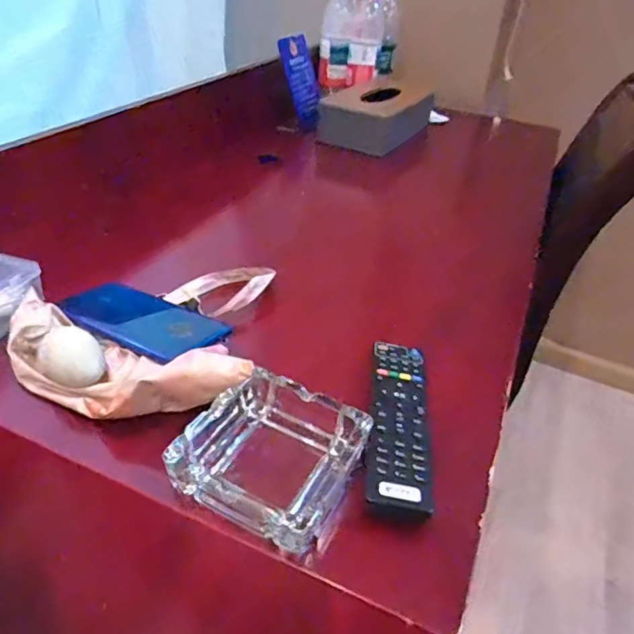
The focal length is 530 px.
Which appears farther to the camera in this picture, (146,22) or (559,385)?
(559,385)

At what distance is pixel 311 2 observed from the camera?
1.28 m

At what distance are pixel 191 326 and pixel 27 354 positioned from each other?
0.12 m

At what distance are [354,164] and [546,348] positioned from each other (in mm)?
1231

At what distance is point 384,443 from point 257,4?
133.4 centimetres

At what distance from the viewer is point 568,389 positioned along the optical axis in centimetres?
161.6

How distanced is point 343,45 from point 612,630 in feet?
4.21

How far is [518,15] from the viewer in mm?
1114

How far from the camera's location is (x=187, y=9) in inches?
39.28

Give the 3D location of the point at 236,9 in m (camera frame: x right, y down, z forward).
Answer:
(-0.210, -0.798, 1.363)

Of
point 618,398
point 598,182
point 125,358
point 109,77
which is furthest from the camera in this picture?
point 618,398

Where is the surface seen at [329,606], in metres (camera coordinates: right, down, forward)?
(0.007, 0.169, 0.306)

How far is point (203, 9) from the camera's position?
1.02m

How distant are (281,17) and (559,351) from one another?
4.586 ft

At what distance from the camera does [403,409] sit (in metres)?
0.40

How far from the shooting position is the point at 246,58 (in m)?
1.43

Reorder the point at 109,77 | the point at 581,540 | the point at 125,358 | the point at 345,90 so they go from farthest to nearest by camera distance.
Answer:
the point at 581,540
the point at 345,90
the point at 109,77
the point at 125,358

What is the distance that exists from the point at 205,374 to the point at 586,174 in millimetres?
709

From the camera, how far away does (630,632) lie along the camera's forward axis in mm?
1068

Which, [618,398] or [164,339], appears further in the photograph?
[618,398]

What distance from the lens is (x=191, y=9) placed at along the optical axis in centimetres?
100.3

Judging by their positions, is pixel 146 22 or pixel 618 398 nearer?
pixel 146 22

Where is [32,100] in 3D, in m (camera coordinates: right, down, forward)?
(-0.416, -0.317, 0.769)
